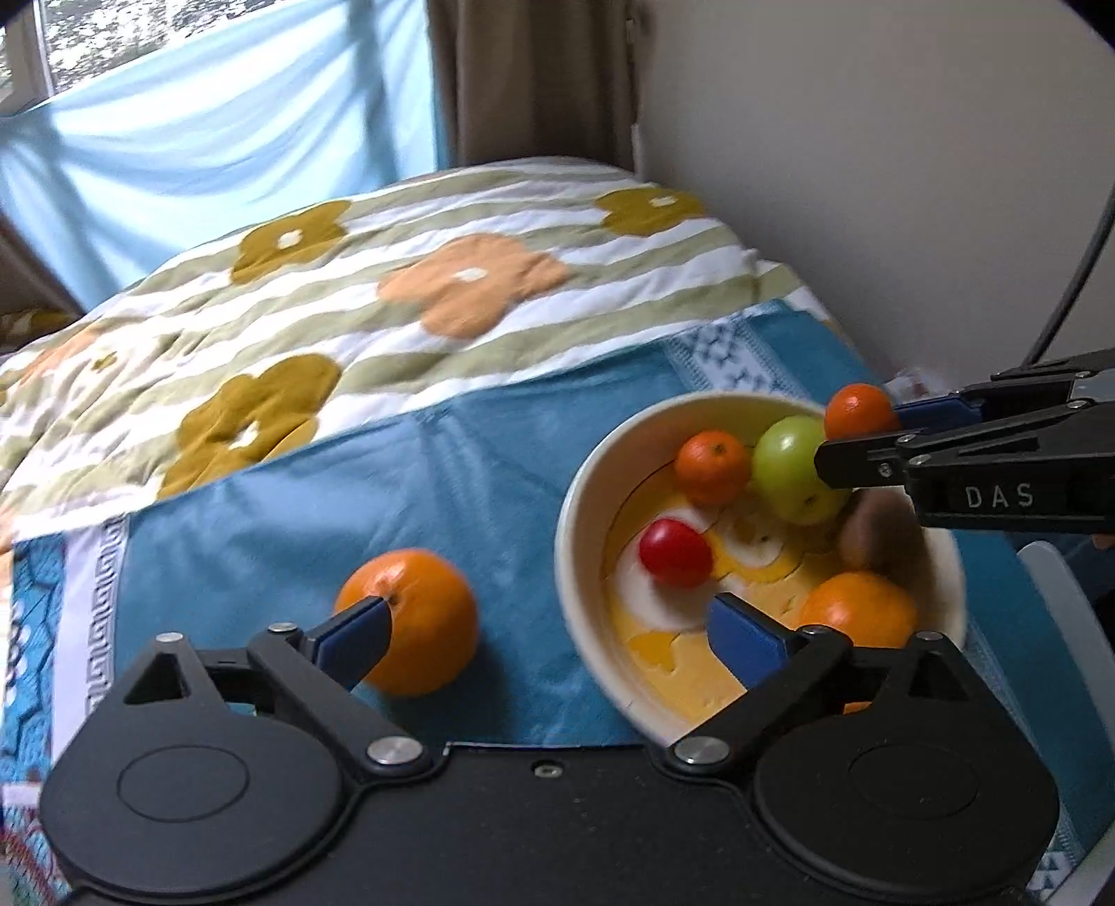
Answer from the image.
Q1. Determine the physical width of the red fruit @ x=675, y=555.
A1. Around 0.035 meters across.

